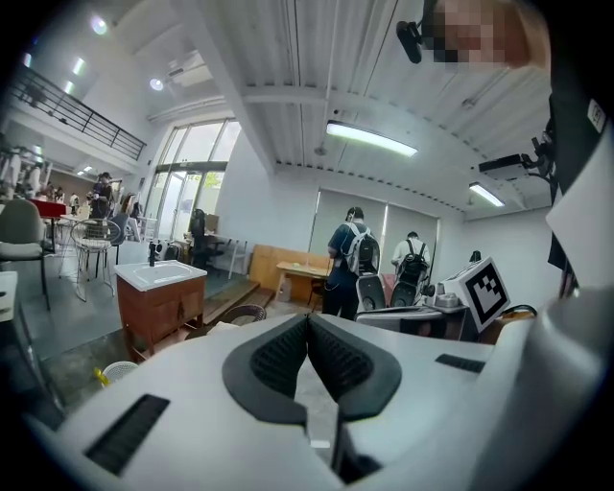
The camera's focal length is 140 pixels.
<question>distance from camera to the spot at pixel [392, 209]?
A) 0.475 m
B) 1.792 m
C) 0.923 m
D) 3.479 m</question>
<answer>D) 3.479 m</answer>
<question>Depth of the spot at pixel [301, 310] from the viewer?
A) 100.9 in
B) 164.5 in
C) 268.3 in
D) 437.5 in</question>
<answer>A) 100.9 in</answer>
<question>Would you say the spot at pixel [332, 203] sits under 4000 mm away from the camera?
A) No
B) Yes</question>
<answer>B) Yes</answer>
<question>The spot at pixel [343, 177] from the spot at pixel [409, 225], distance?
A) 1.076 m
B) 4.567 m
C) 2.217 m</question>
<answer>C) 2.217 m</answer>
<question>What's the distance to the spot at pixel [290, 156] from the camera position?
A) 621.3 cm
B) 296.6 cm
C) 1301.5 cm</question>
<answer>B) 296.6 cm</answer>
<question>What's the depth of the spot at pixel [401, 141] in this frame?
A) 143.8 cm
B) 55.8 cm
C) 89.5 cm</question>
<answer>A) 143.8 cm</answer>
